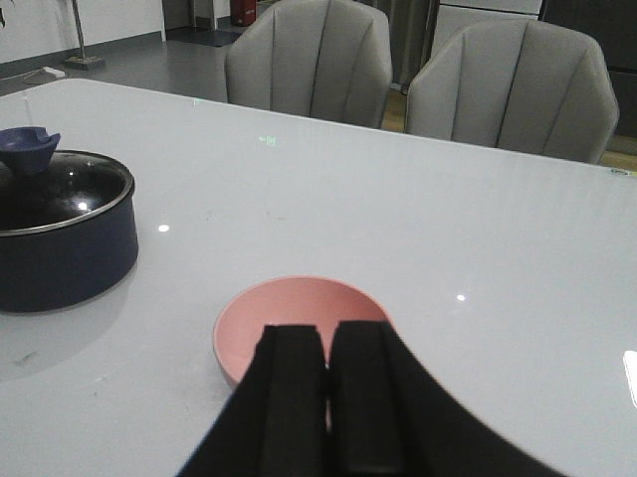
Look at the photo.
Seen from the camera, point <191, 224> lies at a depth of 23.5 inches.
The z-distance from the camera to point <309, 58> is 54.2 inches.
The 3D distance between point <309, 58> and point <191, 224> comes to 36.2 inches.
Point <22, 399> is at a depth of 14.5 inches.
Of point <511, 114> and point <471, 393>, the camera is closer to point <471, 393>.
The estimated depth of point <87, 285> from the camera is 17.8 inches.
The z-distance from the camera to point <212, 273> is 20.2 inches.
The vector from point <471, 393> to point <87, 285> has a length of 13.7 inches.
